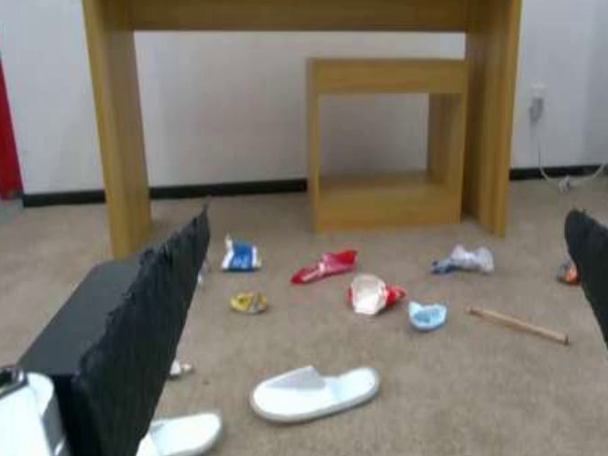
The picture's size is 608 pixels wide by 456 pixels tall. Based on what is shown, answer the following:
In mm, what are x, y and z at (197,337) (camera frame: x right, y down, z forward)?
(-259, 203, 1110)

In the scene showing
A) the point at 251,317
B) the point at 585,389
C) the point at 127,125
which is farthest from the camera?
the point at 127,125

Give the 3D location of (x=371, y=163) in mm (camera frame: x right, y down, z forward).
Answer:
(333, -237, 2095)

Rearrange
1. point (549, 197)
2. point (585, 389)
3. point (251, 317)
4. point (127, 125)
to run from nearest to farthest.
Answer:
point (585, 389) → point (251, 317) → point (127, 125) → point (549, 197)

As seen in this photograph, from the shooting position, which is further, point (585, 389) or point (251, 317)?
point (251, 317)

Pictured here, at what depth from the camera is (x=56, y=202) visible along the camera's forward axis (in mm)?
2045

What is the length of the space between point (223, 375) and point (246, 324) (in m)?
0.181

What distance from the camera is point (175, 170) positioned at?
206.0cm

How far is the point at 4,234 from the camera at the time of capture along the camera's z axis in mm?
1763

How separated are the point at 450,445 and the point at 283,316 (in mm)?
530

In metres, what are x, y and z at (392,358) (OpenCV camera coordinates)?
(0.205, 0.227, 0.983)

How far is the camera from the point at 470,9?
166.6 centimetres

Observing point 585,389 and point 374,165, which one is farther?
point 374,165

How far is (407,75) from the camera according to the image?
5.109ft

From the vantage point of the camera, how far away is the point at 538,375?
0.898 metres

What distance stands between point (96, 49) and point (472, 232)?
1334 millimetres

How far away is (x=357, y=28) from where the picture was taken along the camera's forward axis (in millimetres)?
1713

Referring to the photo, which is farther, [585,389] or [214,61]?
[214,61]

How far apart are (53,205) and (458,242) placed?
1.744 meters

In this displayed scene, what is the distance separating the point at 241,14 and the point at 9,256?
1024 mm

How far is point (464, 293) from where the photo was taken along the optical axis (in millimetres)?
1214

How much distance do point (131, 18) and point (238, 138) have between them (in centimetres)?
57.6

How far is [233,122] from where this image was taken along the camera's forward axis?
6.674 ft
